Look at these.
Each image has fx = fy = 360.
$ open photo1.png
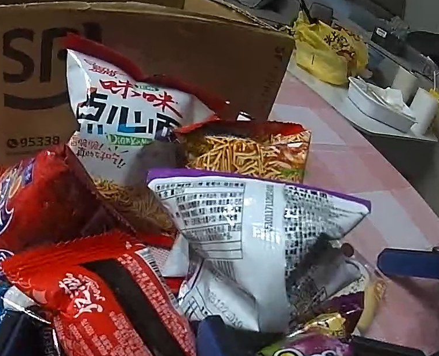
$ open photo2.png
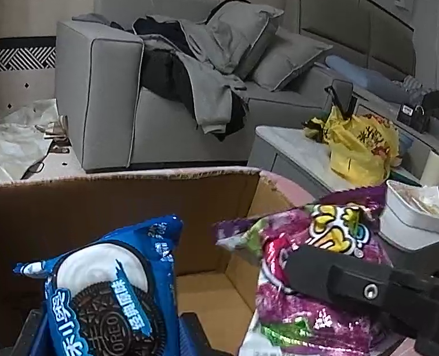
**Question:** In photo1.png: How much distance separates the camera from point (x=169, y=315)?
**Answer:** 132 mm

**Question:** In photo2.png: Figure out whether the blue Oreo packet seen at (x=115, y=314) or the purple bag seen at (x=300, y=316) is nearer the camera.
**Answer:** The blue Oreo packet

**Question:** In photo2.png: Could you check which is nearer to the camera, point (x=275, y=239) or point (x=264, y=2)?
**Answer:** Point (x=275, y=239)

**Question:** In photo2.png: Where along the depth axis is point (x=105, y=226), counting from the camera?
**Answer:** 257 mm

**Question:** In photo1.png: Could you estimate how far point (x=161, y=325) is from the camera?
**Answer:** 128 mm

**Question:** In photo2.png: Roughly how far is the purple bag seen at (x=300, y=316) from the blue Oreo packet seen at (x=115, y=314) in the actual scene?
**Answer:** 82 mm

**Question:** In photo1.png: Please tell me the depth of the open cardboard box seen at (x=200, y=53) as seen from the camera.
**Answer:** 251 mm

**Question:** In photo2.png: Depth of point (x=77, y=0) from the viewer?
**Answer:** 1864 mm

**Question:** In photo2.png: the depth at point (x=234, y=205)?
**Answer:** 312 mm

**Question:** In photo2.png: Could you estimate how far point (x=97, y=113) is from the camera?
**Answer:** 1389 mm

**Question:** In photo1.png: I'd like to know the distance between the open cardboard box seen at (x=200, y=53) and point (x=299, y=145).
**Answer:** 96 mm

